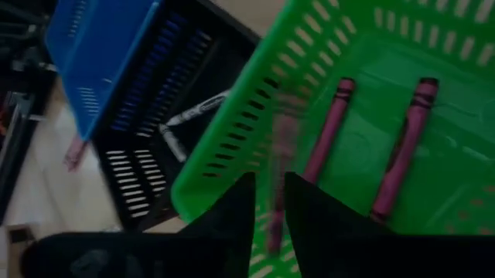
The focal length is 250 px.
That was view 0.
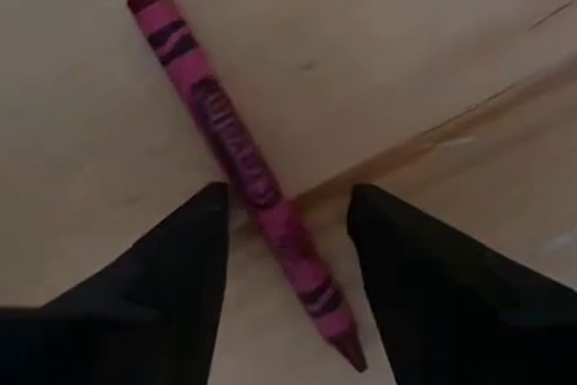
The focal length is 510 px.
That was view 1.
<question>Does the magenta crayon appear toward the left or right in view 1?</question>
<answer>left</answer>
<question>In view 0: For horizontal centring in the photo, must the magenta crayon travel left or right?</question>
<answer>left</answer>
